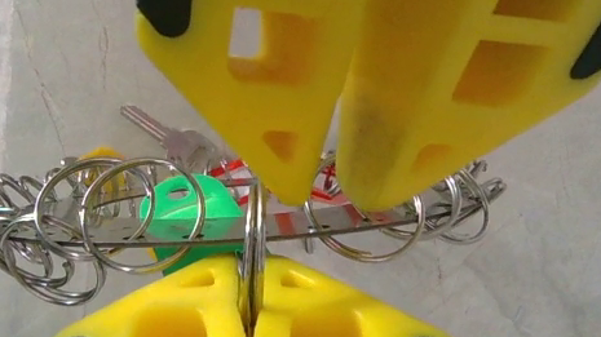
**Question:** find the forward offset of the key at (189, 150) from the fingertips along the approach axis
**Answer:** 15.6 cm.

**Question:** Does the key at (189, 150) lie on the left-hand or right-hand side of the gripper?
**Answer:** Left.

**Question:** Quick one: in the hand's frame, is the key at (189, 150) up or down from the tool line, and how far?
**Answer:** 7.0 cm down.

